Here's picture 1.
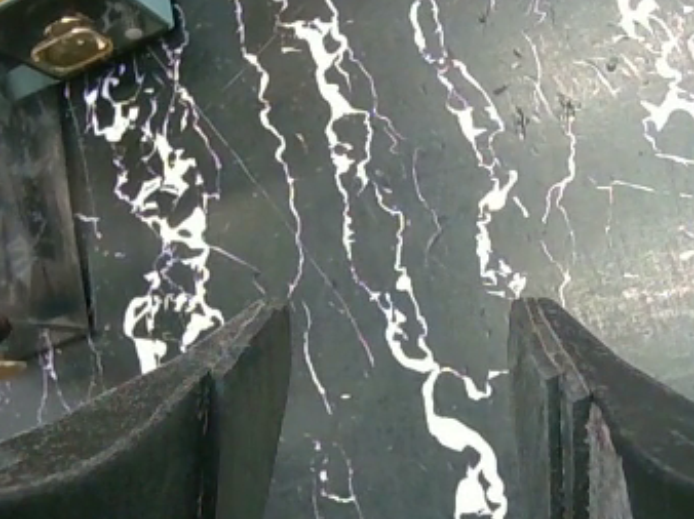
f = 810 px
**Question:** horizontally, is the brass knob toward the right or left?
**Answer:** left

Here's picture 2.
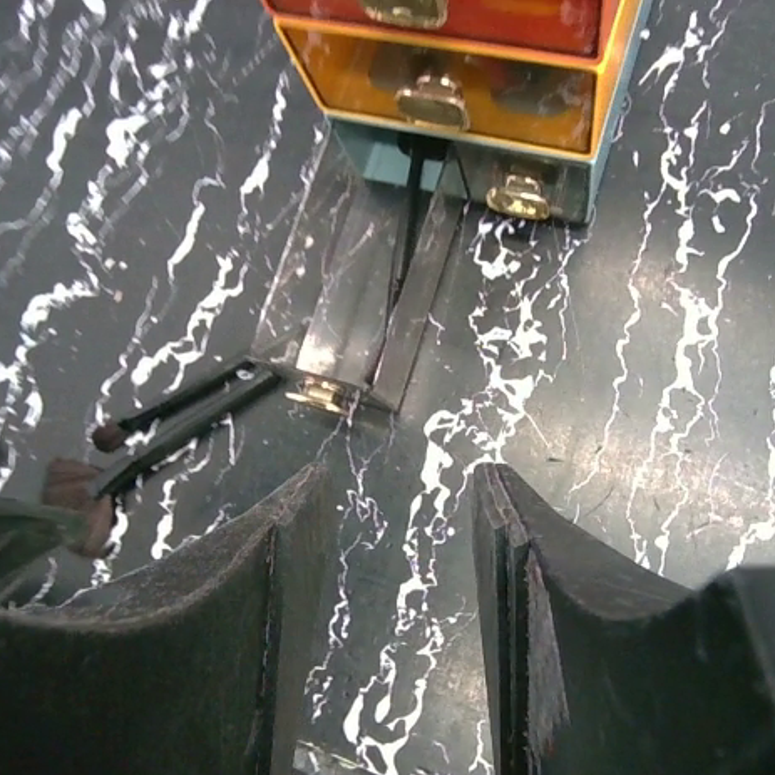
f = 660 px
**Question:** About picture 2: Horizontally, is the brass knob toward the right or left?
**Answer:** right

